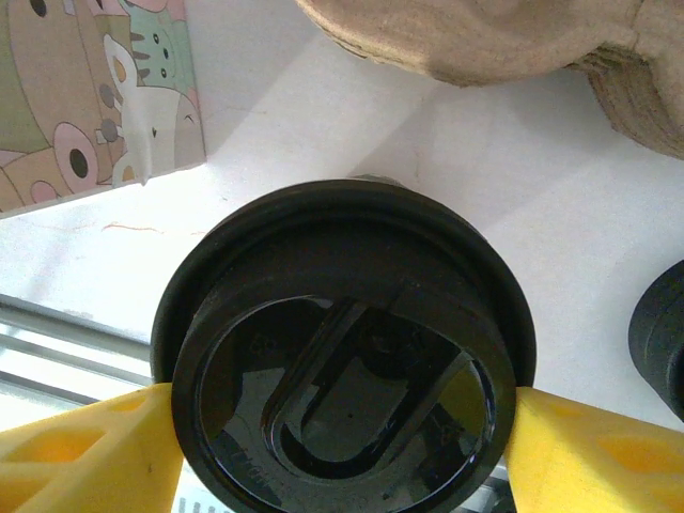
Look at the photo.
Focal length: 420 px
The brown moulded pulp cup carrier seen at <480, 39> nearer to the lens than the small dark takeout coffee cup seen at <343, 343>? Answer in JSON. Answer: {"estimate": false}
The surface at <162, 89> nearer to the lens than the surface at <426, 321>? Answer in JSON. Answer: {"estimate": false}
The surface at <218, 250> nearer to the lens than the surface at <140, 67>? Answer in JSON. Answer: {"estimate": true}
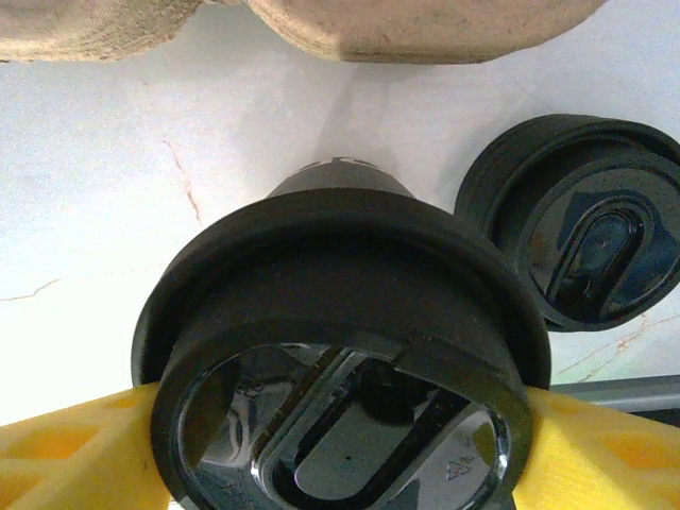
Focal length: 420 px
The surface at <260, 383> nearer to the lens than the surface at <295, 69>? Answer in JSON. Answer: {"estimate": true}
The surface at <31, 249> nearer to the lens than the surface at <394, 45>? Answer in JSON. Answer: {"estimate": false}
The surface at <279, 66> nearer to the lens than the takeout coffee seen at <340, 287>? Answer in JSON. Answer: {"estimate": false}
